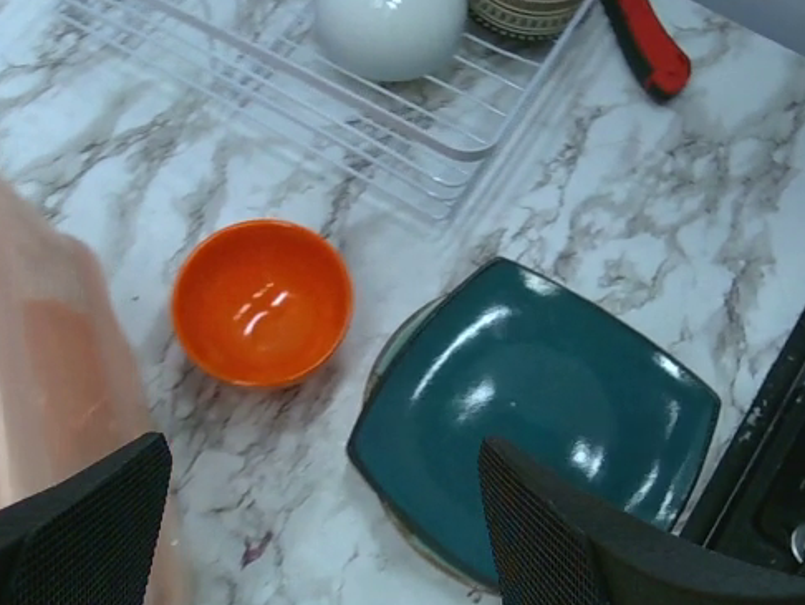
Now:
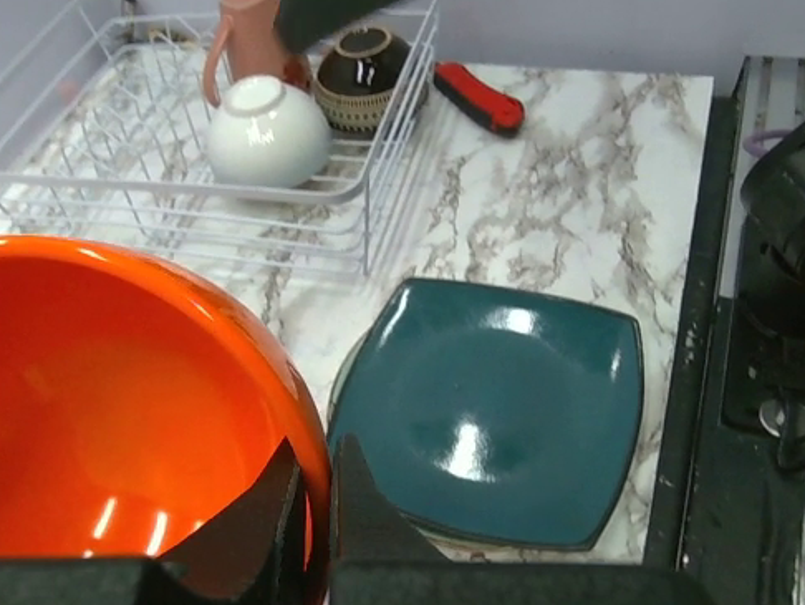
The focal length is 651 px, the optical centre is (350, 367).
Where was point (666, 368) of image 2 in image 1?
[721, 448]
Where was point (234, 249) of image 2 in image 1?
[310, 135]
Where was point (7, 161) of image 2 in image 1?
out of view
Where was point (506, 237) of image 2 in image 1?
[612, 230]
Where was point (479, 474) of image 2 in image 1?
hidden
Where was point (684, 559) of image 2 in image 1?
out of view
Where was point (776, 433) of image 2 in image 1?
[800, 559]
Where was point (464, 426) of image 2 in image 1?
hidden
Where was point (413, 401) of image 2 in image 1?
[460, 406]
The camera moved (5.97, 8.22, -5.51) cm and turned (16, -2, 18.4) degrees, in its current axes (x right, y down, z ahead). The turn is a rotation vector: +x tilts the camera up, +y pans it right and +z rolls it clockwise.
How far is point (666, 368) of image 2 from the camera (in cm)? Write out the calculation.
In image 1: (721, 448)
Lens distortion: small
Without the rotation = (721, 448) rotated by (-16, 2, -18.4) degrees = (809, 506)
Shift in x = 809 - 666 = 143 px
Pixels from centre = 809 - 350 = 459 px
Depth = (focal length * move right - pixels from centre * move ahead) / shift = (651 * 5.97 - 459 * (-5.51)) / 143 = (3886.47 - (-2529.09)) / 143 = 6415.56 / 143 = 44.9 cm
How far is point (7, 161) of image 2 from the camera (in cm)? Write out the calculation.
In image 1: out of view, so can't triangulate
Depth: about 74.5 cm
